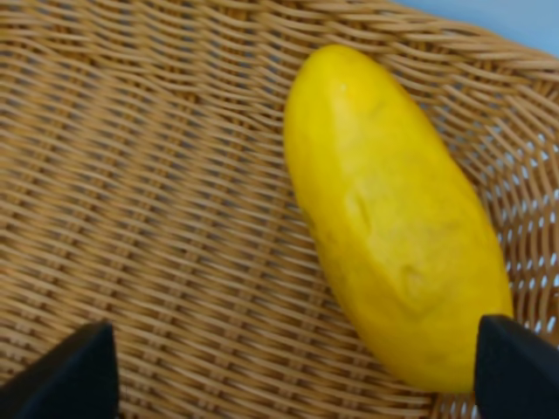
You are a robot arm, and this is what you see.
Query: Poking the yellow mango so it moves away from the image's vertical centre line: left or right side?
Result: left
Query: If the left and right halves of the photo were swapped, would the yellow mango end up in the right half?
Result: no
